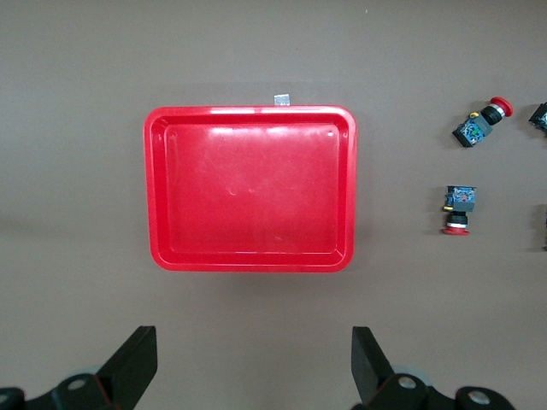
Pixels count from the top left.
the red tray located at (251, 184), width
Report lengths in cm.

approximately 33.1cm

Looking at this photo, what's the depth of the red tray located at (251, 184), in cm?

approximately 54.8cm

